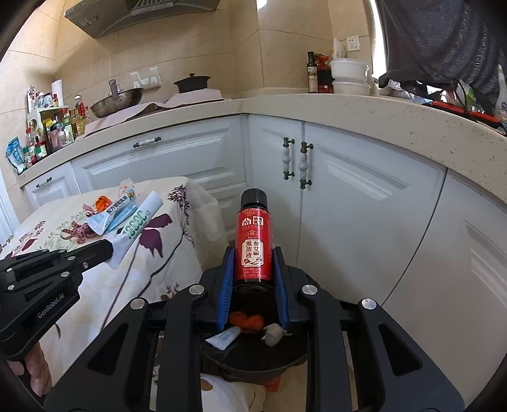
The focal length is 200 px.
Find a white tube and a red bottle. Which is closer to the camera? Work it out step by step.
White tube: at (122, 242), depth ≈ 14.8 cm
Red bottle: at (254, 252), depth ≈ 10.8 cm
Compare the depths: 10.8 < 14.8
Answer: red bottle
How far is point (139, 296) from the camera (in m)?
0.19
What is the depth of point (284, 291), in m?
0.08
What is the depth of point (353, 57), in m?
0.68
